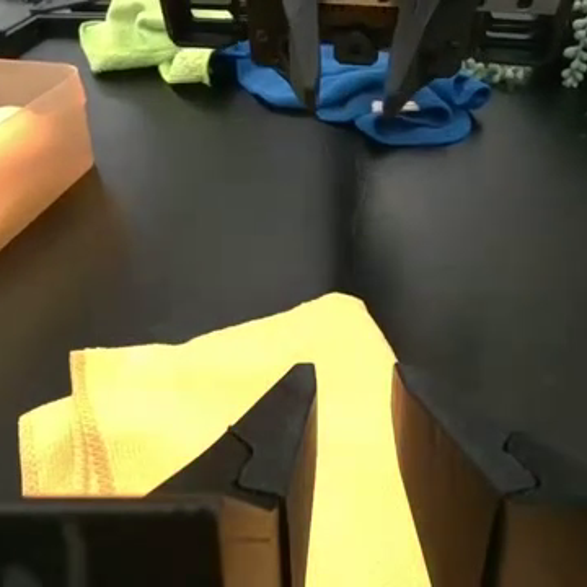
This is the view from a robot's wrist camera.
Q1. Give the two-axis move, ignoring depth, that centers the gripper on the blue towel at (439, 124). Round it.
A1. Right: 9 centimeters, up: 4 centimeters.

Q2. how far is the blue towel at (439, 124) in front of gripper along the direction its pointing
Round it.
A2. Roughly 32 centimeters.

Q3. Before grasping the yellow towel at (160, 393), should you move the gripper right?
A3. No.

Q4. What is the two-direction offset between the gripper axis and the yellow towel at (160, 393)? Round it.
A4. Left: 8 centimeters, down: 6 centimeters.

